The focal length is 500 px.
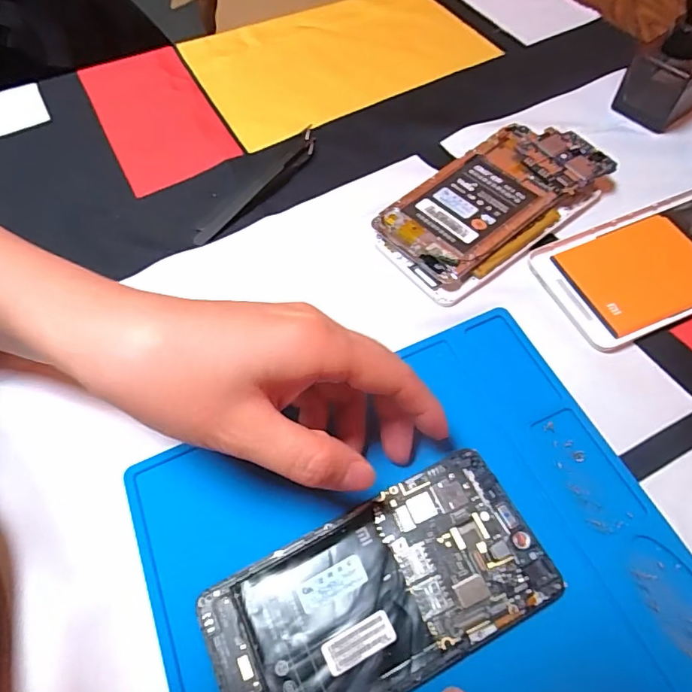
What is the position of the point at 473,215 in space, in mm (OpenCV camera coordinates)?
(81, -83, 316)

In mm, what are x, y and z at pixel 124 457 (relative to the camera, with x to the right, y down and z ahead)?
(-116, 58, 260)

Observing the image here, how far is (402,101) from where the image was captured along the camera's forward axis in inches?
15.70

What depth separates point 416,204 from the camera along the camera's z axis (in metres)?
0.33

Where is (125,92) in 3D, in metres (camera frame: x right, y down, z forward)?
(-0.188, -0.217, 0.426)

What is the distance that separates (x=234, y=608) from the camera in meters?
0.22

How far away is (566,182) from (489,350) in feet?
0.43

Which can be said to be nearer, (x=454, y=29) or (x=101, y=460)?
(x=101, y=460)

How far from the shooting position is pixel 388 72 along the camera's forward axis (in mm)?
420

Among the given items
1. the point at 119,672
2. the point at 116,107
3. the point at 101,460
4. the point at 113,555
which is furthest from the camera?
the point at 116,107

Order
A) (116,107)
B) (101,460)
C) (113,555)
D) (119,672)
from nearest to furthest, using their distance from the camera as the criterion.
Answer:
(119,672) → (113,555) → (101,460) → (116,107)

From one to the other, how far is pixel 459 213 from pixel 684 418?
17.0cm

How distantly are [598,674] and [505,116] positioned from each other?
351 millimetres

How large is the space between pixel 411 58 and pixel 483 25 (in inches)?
3.22

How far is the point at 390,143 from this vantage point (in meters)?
0.37

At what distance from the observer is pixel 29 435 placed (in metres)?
0.26

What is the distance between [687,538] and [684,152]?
10.52 inches

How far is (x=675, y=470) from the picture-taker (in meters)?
0.24

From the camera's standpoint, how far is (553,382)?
0.27 metres

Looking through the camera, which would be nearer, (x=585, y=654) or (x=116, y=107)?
(x=585, y=654)

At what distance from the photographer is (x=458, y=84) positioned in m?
0.40

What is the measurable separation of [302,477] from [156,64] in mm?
432

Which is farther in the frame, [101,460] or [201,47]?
[201,47]
